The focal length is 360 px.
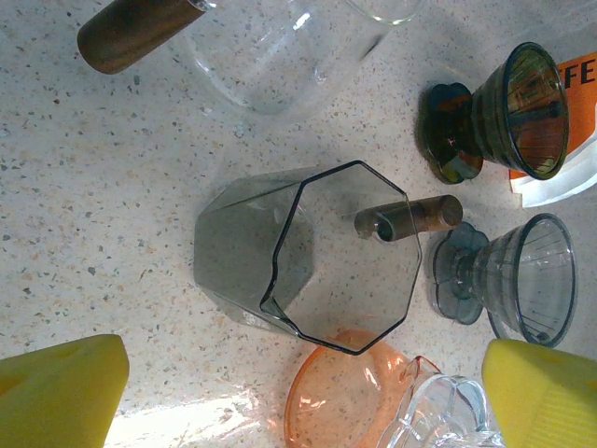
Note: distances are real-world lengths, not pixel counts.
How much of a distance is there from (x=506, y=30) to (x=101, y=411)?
512 millimetres

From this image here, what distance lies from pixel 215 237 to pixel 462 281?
0.24 metres

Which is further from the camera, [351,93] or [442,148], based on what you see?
[442,148]

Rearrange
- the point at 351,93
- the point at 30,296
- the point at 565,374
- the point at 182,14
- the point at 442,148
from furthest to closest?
the point at 442,148 > the point at 351,93 > the point at 30,296 > the point at 182,14 > the point at 565,374

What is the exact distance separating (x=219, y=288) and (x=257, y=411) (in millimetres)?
103

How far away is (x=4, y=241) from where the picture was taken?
0.17 metres

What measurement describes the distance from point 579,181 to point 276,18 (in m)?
0.35

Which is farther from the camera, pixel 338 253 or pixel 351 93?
pixel 351 93

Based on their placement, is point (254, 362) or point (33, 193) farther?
point (254, 362)

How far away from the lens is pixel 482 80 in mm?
386

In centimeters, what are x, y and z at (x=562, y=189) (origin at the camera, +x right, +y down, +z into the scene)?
(28.8, -3.7, 39.2)

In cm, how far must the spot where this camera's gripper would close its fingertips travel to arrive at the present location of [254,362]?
15.3

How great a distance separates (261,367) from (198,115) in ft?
0.54

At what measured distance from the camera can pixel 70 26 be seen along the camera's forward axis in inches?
7.17

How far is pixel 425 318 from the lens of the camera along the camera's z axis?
326 mm

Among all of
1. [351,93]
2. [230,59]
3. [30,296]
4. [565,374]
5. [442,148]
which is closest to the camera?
[565,374]

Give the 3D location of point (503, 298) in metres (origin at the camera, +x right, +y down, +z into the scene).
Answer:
(0.151, 0.055, 0.266)

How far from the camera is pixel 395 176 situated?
1.012 feet

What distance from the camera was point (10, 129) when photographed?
16.8cm

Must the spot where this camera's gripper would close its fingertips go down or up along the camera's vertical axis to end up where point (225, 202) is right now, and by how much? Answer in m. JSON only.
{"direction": "up", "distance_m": 0.046}

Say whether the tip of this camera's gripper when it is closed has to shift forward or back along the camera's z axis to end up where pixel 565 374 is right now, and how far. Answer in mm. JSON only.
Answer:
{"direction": "back", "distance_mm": 23}

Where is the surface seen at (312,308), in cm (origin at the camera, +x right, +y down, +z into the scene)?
(0.6, 3.4, 14.5)

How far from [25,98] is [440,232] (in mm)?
320

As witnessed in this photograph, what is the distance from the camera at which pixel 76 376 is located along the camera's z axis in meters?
0.07

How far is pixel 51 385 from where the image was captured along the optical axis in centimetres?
6.8

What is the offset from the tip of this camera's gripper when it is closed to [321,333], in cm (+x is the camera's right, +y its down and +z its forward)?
(0.8, 1.0, 5.3)

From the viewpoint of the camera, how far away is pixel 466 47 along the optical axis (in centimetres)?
37.1
